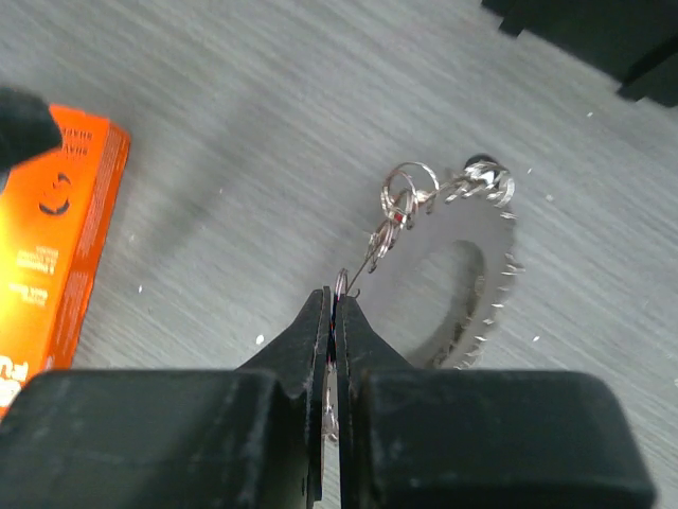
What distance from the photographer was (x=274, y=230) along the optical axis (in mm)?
258

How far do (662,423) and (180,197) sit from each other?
332 mm

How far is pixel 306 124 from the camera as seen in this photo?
26.4 centimetres

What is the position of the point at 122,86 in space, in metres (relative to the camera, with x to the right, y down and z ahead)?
(-0.140, -0.107, 0.263)

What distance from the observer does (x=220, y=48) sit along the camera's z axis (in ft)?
0.875

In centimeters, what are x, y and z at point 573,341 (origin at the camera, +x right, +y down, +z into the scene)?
(14.6, 5.5, 25.8)

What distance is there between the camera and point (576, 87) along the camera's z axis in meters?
0.272

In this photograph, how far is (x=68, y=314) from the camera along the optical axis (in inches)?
9.36

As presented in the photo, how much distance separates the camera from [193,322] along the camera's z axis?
253mm

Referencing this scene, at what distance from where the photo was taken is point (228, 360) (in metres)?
0.252

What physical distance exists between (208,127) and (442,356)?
8.05 inches

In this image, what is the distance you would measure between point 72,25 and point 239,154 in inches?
5.43

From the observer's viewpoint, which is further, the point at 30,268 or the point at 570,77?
the point at 570,77

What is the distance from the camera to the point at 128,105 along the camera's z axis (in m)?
0.262

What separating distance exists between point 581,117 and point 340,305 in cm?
23.8

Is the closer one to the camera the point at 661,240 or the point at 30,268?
the point at 30,268

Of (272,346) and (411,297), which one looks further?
(411,297)
